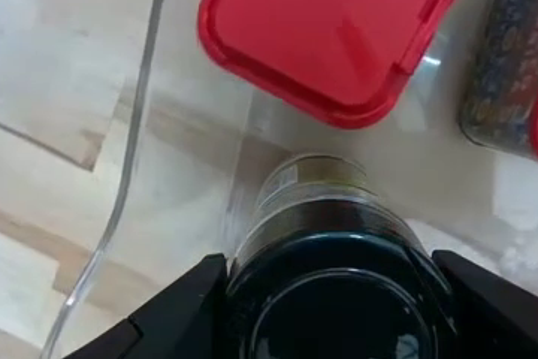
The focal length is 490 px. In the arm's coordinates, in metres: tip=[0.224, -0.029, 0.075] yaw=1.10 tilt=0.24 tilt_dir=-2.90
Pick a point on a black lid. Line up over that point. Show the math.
Black lid: at (335, 344)
Going straight down, the gripper lands at: (338, 282)
Error right in the image ≈ 0.001 m
Error up in the image ≈ -0.002 m
Image right, in the arm's axes = (cos(yaw), sin(yaw)) = (cos(1.10), sin(1.10)) = (0.454, 0.891)
Image up, in the arm's axes = (-sin(yaw), cos(yaw)) = (-0.891, 0.454)
Move = error right × image right + error up × image up = 0.001 × (0.454, 0.891) + (-0.002) × (-0.891, 0.454) = (0.002, 0.000) m
Goal = tip + move = (0.224, -0.029) + (0.002, 0.000) = (0.226, -0.029) m
Length of the move = √(0.002² + 0.000²) = 0.002 m
Lined up already (within 0.02 m)? 0.002 < 0.02, so yes
